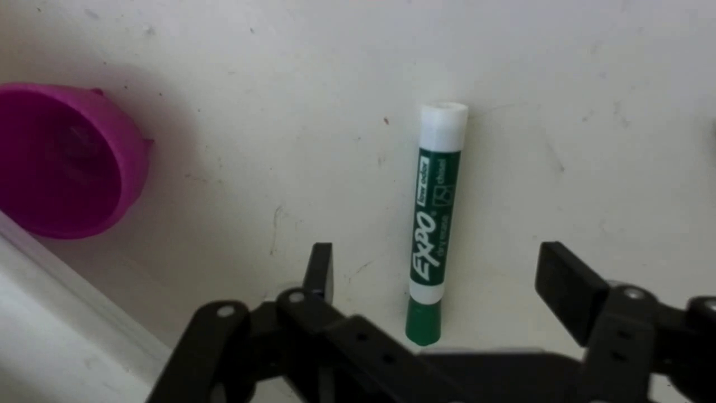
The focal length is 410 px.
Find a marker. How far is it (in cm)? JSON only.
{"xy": [443, 115], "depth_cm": 15.8}
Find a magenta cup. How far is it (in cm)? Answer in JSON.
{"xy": [73, 144], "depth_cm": 17.4}
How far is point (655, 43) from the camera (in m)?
0.16
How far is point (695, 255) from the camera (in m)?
0.20
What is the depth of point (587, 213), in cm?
19.2
